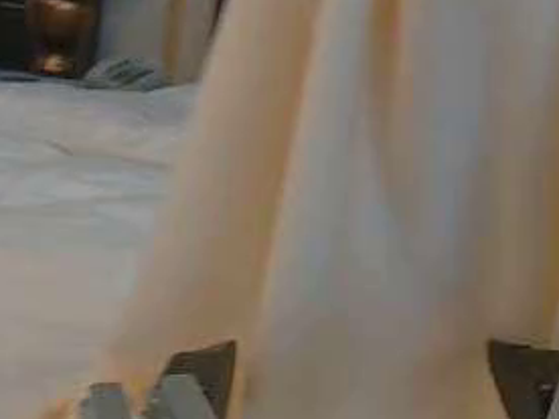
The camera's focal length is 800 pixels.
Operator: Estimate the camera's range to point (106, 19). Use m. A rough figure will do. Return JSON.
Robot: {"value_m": 2.70}
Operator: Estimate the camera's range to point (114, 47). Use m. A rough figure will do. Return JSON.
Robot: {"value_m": 2.67}
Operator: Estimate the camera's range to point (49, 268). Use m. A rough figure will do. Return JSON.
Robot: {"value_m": 0.58}
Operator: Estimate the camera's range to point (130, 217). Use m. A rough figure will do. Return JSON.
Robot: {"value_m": 0.75}
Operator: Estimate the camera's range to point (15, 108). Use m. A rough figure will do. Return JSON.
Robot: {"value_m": 1.30}
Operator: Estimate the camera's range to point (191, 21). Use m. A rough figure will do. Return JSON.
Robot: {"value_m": 2.44}
